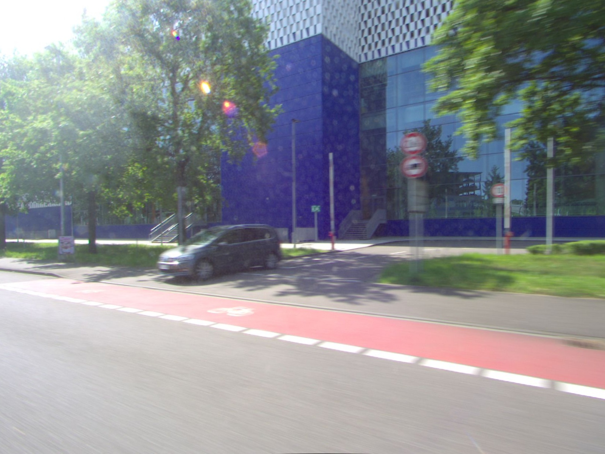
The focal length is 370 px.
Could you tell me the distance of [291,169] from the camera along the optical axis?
3367 centimetres

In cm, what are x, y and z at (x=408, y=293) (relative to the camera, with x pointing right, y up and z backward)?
(247, -148, -845)

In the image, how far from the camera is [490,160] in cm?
3046

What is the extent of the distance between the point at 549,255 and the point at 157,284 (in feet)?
51.2

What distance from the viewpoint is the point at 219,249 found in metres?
12.1

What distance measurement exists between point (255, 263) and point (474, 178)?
24.9 m

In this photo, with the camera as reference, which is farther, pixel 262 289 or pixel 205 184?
pixel 205 184

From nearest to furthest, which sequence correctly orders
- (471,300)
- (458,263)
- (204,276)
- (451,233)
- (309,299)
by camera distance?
(471,300)
(309,299)
(204,276)
(458,263)
(451,233)

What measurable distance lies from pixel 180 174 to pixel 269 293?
13.3 meters

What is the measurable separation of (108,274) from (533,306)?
45.2 ft

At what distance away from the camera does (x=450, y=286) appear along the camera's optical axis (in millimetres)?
8788

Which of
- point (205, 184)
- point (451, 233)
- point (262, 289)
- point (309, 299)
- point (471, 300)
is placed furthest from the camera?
point (451, 233)

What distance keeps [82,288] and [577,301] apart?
12484mm

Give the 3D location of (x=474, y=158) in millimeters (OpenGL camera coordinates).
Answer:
(5742, 2207, -12124)

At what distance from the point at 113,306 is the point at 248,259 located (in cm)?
523

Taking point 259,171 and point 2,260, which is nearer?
point 2,260

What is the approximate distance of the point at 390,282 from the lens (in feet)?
31.7

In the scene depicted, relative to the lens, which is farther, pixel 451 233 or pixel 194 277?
pixel 451 233

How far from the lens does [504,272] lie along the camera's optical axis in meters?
10.8

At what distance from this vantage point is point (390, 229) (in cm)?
3556

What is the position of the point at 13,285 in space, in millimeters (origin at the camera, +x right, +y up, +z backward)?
(-8860, -1716, -11870)

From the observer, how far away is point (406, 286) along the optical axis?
912 cm

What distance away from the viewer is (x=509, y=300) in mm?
7358
